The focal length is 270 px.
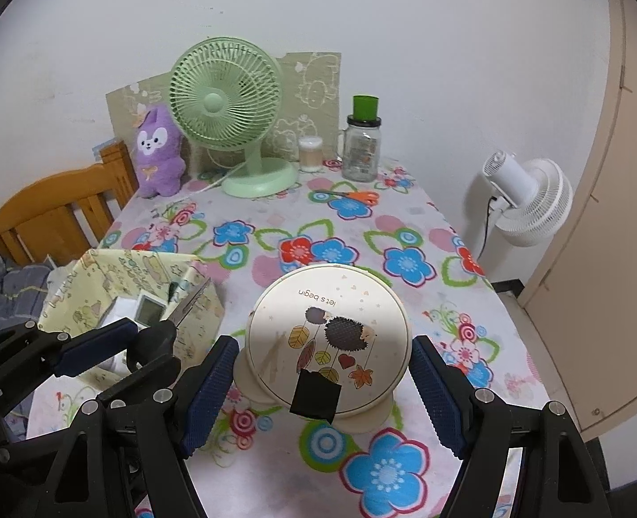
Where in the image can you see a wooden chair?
[55, 213]

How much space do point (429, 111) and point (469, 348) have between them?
60.5 cm

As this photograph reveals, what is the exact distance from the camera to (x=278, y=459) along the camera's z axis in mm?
201

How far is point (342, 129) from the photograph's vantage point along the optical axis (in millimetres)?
632

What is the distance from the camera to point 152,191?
55.3 cm

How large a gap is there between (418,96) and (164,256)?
0.67 meters

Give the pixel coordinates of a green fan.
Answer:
[228, 102]

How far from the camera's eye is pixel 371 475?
7.40 inches

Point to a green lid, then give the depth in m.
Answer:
(365, 108), 0.477 m

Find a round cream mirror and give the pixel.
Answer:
[328, 338]

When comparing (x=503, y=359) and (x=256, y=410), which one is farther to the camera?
(x=503, y=359)

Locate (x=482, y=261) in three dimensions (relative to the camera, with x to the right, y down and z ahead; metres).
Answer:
(0.715, 0.004, 1.046)

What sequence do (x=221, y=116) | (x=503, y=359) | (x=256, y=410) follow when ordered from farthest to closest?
(x=221, y=116) → (x=503, y=359) → (x=256, y=410)

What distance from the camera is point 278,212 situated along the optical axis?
493 millimetres

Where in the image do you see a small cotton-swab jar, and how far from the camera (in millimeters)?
[310,153], 592 millimeters

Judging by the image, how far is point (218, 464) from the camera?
0.19 meters

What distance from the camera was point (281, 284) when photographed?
0.427ft

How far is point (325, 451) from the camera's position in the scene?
0.683ft

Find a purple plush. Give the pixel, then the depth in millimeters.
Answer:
(157, 155), 508 millimeters

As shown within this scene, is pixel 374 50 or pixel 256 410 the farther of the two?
pixel 374 50

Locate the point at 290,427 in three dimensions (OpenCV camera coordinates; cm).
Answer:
(-2.8, 16.1, 22.7)

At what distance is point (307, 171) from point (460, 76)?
49.3 centimetres
